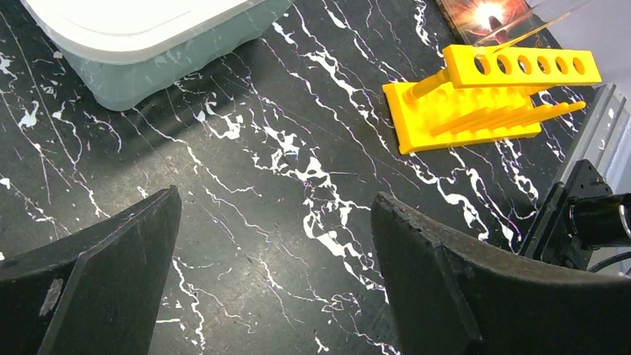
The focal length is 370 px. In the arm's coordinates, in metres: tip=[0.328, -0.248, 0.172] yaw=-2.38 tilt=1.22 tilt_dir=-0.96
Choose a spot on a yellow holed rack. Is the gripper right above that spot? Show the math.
Yellow holed rack: pixel (489, 116)
Where the gripper would land: (197, 235)
Gap right in the image ≈ 0.266 m
Gap up in the image ≈ 0.120 m
Image right, in the arm's axes = (cos(yaw), sin(yaw)) = (cos(-2.38), sin(-2.38)) = (-0.724, -0.690)
Image up, in the arm's axes = (-sin(yaw), cos(yaw)) = (0.690, -0.724)
Move = gap right × image right + gap up × image up = 0.266 × (-0.724, -0.690) + 0.120 × (0.690, -0.724) = (-0.110, -0.270) m
Target = tip + move = (0.328, -0.248) + (-0.110, -0.270) = (0.218, -0.518) m
Length of the move = √((-0.110)² + (-0.270)²) = 0.292 m
Lined up (within 0.02 m)? 0.292 ≥ 0.02, so no
